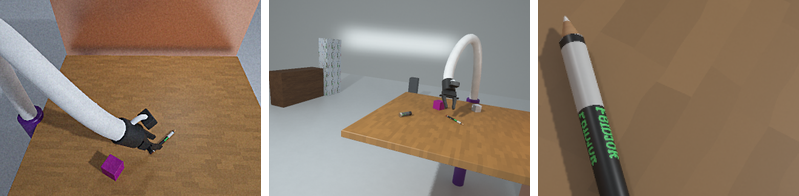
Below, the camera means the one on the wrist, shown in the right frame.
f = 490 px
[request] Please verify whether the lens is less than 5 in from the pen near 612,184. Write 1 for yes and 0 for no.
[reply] 0
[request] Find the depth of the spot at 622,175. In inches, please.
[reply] I'd estimate 6.4 in.
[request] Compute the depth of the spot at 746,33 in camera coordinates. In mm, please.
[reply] Close to 208 mm.
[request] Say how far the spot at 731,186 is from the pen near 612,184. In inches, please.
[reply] My estimate is 1.7 in.
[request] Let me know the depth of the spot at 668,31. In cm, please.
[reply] Somewhere near 20.3 cm.
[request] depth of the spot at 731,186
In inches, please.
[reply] The spot at 731,186 sits about 6.8 in away.
